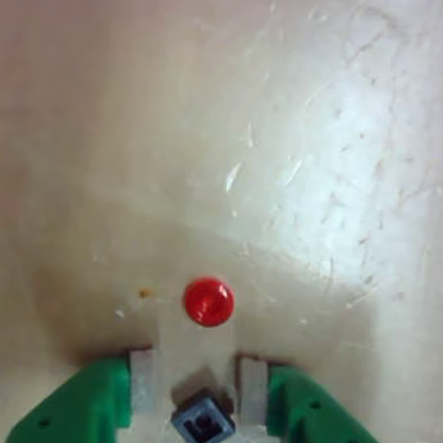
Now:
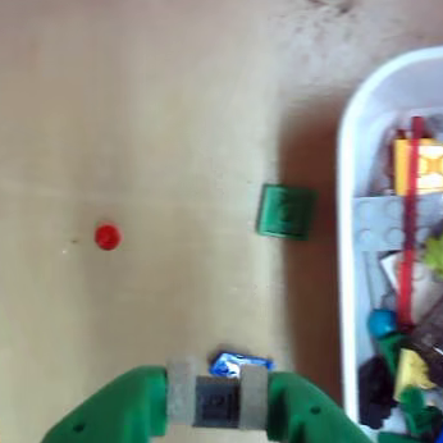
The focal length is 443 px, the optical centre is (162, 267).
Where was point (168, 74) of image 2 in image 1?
out of view
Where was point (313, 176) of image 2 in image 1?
out of view
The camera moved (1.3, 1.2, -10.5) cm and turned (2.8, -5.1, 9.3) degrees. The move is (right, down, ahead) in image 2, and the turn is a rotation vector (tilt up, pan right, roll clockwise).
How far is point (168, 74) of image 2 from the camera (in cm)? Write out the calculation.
Match in image 1: out of view, so can't triangulate
Depth by eye ≈ 14.8 cm
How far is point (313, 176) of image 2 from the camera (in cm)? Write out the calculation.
Match in image 1: out of view, so can't triangulate
Depth by eye ≈ 14.9 cm
